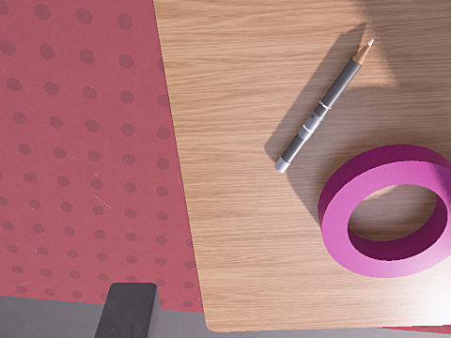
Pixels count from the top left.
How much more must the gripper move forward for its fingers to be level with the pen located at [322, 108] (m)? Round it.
It's 0.21 m.
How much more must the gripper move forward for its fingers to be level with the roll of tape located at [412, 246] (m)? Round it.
It's 0.20 m.
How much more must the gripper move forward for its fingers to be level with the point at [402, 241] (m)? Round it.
It's 0.21 m.
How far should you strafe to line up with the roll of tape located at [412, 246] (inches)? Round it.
Roughly 4 in right for the roll of tape located at [412, 246].
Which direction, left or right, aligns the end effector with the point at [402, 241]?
The answer is right.
